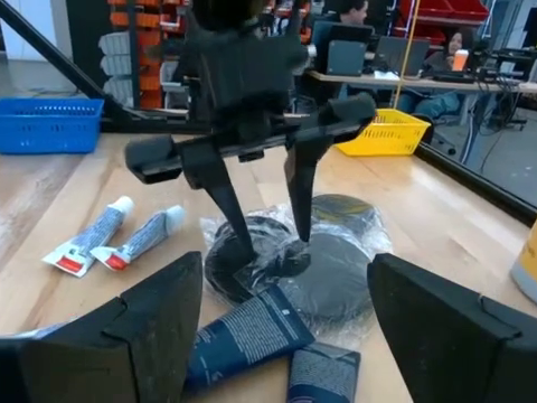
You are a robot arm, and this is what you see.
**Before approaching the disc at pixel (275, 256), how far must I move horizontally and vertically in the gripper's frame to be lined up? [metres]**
Right by 0.009 metres, then down by 0.086 metres

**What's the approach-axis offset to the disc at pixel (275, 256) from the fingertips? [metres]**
Around 0.163 metres

